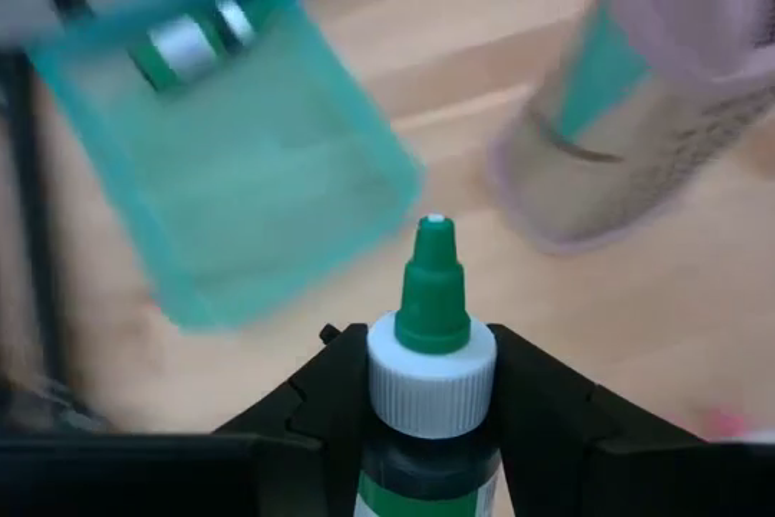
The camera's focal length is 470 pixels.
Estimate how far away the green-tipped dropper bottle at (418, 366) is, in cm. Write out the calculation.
True size ≈ 2.3 cm
Edges: (371, 363), (493, 372)
Size in the image = √((493 − 371)² + (372 − 363)²) = 122 px
Depth = focal length × true size / size in the image = 470 × 2.3 / 122 = 8.9 cm
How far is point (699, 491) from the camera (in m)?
0.041
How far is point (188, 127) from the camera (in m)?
0.386
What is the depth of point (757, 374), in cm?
33.3
